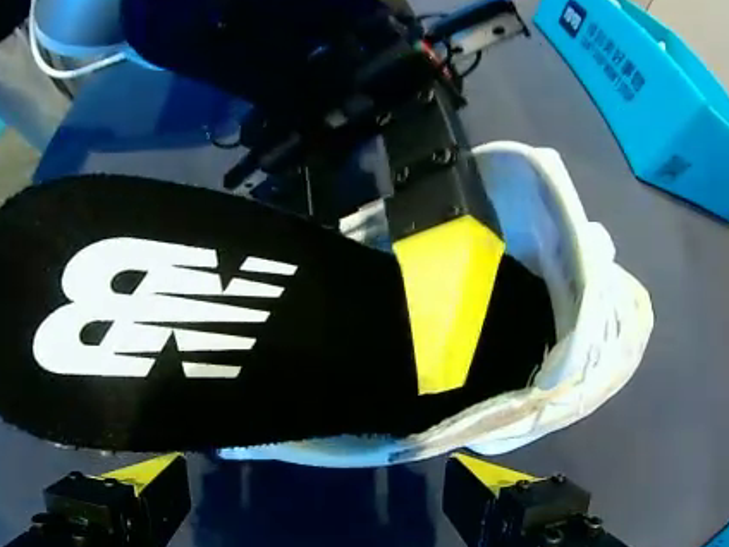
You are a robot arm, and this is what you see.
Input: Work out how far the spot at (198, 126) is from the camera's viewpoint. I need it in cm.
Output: Roughly 27.3 centimeters from the viewpoint.
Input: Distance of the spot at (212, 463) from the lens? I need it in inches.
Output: That's 6.7 inches.
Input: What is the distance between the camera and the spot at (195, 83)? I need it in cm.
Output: The spot at (195, 83) sits about 30.0 centimeters away.
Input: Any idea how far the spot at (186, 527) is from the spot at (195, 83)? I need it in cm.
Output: I'd say 37.8 centimeters.
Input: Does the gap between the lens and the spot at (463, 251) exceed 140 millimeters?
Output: no
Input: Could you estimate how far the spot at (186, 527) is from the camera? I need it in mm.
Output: The spot at (186, 527) sits about 151 millimeters away.
